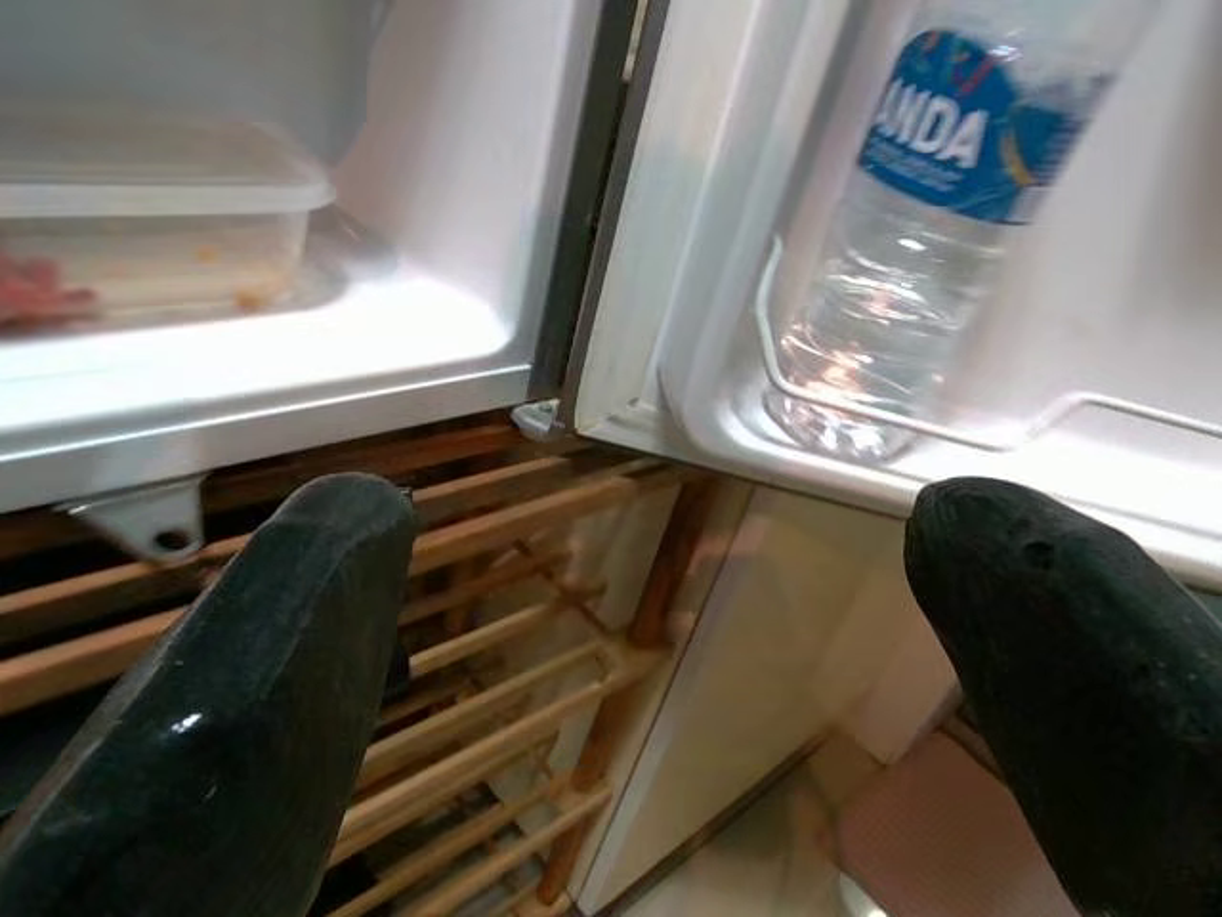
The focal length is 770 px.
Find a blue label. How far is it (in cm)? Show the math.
Position in the image: (957, 142)
Edge pixels: (884, 90), (1057, 170)
Size in the image = √((1057 − 884)² + (170 − 90)²) = 191 px
Real size ≈ 5.7 cm
Depth = focal length × real size ÷ size in the image = 770 × 5.7 ÷ 191 = 23.0 cm
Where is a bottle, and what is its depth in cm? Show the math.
Position in the image: (999, 81)
Edge pixels: (867, 134), (1026, 222)
Size in the image = √((1026 − 867)² + (222 − 134)²) = 182 px
Real size ≈ 5.6 cm
Depth = focal length × real size ÷ size in the image = 770 × 5.6 ÷ 182 = 23.7 cm
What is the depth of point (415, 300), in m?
0.384
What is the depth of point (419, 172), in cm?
39.8
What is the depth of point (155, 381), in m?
0.290
